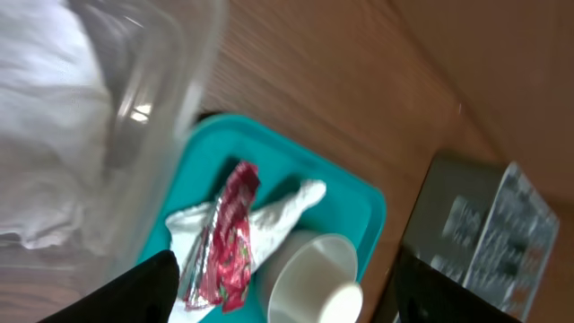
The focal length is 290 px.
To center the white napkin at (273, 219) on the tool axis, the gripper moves 0.013 m to the left and 0.098 m down.
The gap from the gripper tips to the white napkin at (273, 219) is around 0.183 m.
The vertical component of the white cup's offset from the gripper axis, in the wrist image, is 0.145 m down.
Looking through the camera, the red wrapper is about 0.254 m away.
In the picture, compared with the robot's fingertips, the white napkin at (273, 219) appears higher.
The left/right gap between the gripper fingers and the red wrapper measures 0.061 m to the left.
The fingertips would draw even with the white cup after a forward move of 0.110 m.
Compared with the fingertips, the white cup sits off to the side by 0.020 m to the right.
